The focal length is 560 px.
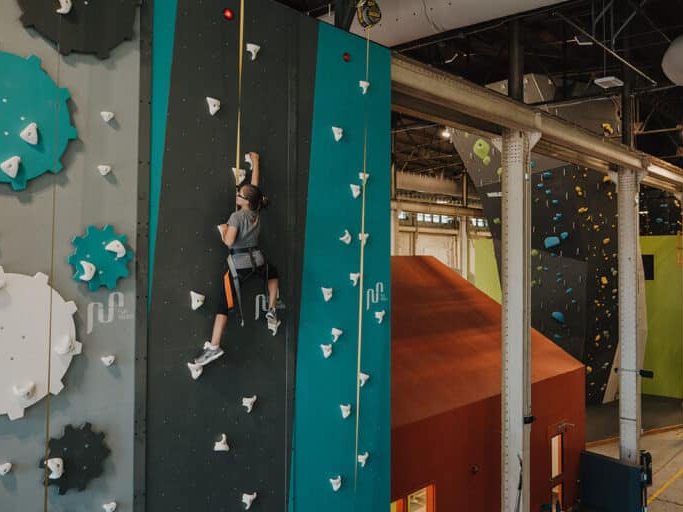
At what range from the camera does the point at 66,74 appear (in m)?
2.51

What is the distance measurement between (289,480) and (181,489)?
729 millimetres

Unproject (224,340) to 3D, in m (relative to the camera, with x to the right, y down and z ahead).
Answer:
(-0.64, 0.46, 3.07)

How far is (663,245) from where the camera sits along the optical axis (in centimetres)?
1415

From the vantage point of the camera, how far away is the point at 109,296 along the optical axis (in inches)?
104

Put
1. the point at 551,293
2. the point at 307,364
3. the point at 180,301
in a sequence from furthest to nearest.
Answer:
the point at 551,293, the point at 307,364, the point at 180,301

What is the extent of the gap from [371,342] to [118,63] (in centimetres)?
235

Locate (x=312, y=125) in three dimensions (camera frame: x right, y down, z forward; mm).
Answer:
(-183, -821, 3546)

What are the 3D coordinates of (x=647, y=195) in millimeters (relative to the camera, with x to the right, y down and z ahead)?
(9497, -1878, 17526)

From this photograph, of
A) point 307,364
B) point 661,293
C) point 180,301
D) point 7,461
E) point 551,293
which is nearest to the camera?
point 7,461

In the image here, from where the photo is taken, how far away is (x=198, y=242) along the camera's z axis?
2953 millimetres

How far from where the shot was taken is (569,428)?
7172 millimetres

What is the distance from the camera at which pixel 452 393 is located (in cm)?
558

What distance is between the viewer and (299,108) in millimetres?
3464

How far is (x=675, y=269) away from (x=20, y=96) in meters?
14.9

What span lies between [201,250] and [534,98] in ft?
28.0

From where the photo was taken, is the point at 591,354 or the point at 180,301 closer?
the point at 180,301

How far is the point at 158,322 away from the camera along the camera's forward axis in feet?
9.19

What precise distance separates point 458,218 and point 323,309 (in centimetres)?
2162

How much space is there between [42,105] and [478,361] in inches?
206

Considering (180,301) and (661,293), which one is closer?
(180,301)

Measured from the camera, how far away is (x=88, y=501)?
2.57 meters
